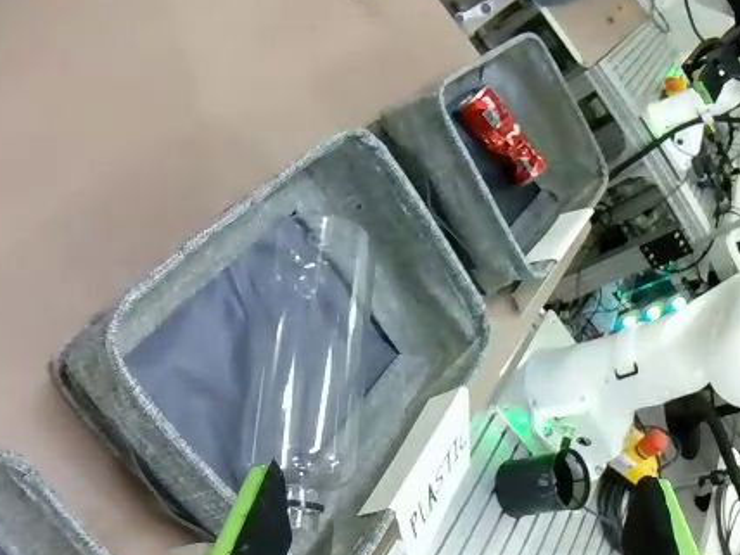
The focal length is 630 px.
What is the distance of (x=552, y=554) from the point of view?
80.6 cm

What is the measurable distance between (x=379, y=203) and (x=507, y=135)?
0.969 feet

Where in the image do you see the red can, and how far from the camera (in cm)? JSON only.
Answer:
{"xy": [500, 133], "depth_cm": 74.1}

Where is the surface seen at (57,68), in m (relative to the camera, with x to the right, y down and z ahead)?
(-0.259, -0.177, 0.459)

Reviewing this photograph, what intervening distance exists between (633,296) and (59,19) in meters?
2.036

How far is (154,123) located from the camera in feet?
1.647

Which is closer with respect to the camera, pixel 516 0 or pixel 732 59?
pixel 732 59

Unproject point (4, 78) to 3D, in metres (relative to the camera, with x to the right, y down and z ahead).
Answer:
(-0.293, -0.163, 0.427)

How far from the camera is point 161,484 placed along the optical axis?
0.361 metres

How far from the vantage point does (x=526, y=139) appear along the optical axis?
29.96 inches

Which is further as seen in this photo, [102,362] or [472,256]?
[472,256]

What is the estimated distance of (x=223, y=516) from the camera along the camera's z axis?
342 millimetres

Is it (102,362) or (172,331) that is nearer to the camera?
(102,362)

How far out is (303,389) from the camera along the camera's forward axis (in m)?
0.492

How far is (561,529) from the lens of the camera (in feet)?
2.735

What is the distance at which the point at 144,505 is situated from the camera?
0.389m

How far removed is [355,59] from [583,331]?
1774mm

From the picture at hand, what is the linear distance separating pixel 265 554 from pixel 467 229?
0.517 meters
